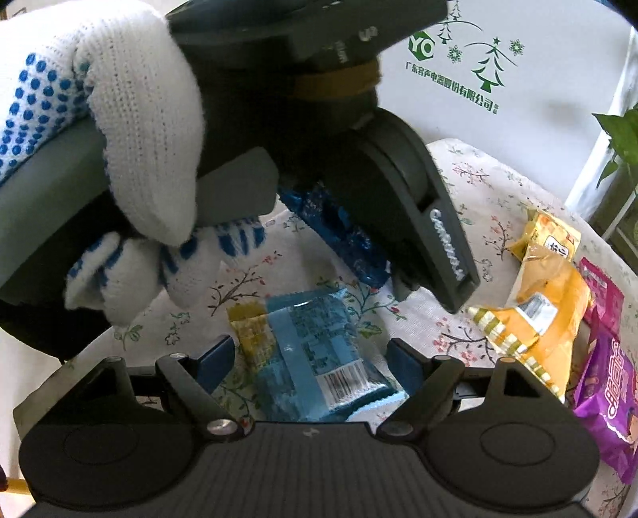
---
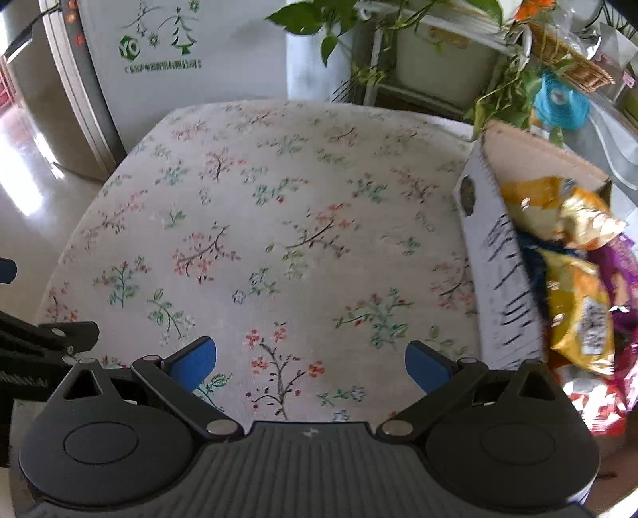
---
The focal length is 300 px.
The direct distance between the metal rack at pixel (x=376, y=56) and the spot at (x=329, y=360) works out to 56.8 centimeters.
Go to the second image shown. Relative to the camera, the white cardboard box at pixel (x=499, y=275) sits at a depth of 16.6 centimeters.
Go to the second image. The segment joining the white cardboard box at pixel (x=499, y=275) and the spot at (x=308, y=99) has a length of 38.6 centimeters.
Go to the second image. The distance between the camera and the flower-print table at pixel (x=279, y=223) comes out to 23.3 centimeters.
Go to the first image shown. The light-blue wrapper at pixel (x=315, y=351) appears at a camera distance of 13.4 centimeters.
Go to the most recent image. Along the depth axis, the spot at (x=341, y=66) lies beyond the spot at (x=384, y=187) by 20.2 centimeters.
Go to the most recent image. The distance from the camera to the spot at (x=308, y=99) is 40.7 centimeters.
